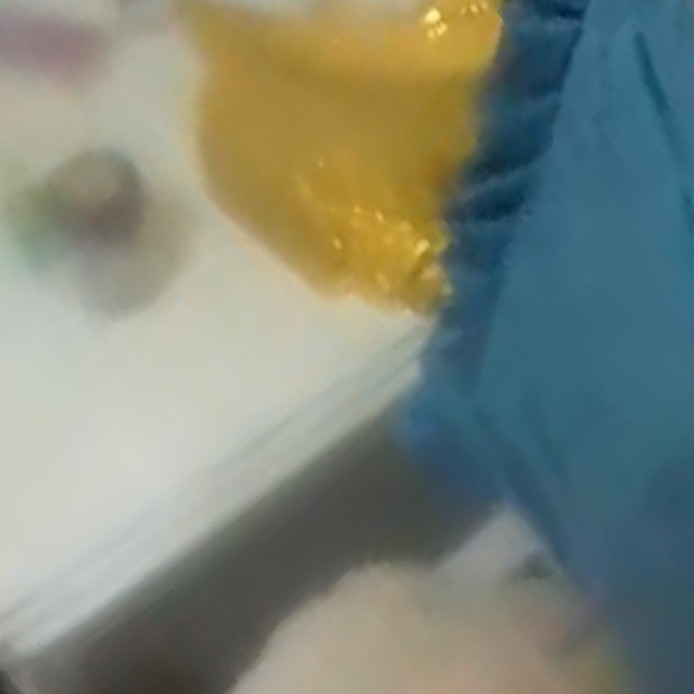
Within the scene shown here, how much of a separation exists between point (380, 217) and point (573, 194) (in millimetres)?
236

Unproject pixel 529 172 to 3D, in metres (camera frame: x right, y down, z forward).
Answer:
(0.067, -0.063, 0.472)

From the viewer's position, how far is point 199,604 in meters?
0.617

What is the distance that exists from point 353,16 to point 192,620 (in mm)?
289

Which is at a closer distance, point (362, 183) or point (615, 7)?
point (615, 7)

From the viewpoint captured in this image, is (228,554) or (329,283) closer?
(228,554)

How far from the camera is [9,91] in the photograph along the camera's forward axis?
704mm

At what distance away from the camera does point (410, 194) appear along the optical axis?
2.180 feet

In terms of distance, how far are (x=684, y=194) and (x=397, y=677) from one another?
0.287 meters

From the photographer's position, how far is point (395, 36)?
0.602 m

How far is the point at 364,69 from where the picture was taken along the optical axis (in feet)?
2.019

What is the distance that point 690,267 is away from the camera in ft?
1.199

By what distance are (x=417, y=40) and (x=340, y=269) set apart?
143 millimetres

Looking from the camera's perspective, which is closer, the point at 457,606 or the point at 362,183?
the point at 457,606

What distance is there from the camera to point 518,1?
0.430m

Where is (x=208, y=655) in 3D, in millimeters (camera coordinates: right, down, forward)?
(-64, 143, 625)

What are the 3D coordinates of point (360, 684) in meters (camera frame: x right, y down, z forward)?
(0.006, 0.148, 0.587)

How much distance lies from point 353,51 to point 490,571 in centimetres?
24.7

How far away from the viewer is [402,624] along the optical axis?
593 millimetres

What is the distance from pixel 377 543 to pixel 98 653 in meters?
0.136

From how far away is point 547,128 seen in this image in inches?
17.92

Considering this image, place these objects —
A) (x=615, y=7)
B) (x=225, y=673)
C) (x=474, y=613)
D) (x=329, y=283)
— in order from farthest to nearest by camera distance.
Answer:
(x=329, y=283), (x=225, y=673), (x=474, y=613), (x=615, y=7)

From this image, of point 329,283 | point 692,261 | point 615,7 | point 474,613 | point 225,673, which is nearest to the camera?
point 692,261
